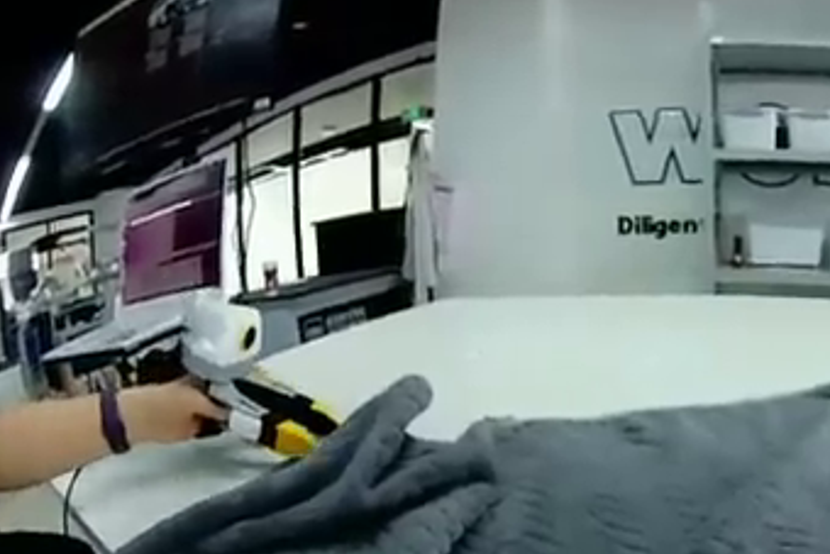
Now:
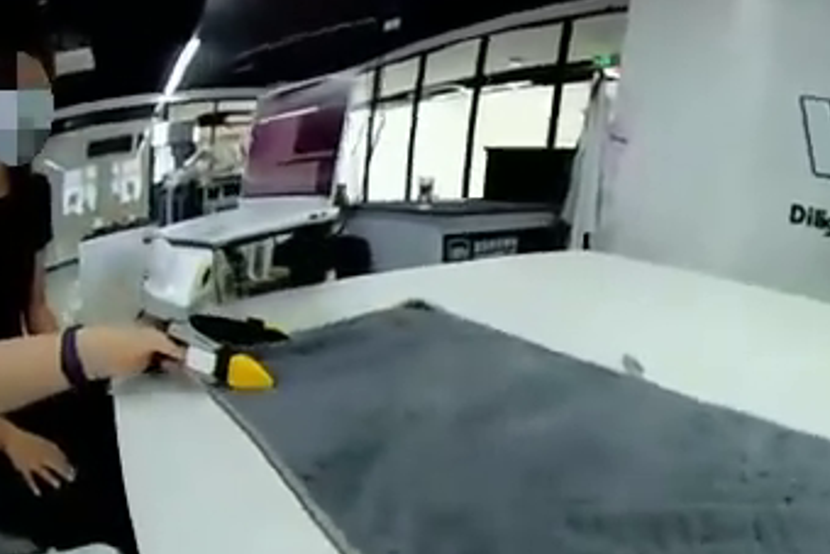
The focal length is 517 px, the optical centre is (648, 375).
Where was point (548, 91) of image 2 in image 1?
[364, 154]
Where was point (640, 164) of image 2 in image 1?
[469, 210]
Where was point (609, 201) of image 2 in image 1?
[444, 251]
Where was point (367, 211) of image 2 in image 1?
hidden
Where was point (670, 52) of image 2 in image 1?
[480, 94]
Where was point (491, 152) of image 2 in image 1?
[320, 226]
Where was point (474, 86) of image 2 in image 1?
[292, 163]
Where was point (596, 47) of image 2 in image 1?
[406, 101]
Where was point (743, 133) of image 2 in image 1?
[561, 159]
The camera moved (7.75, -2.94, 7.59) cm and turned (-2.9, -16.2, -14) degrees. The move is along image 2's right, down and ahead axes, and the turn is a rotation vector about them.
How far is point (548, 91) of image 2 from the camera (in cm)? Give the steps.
Same point in image 1: (364, 154)
Lens distortion: too large to triangulate
Depth by eye ≈ 380.4 cm
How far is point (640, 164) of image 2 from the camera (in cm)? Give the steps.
Same point in image 1: (469, 210)
Lens distortion: too large to triangulate
Depth by eye ≈ 284.2 cm
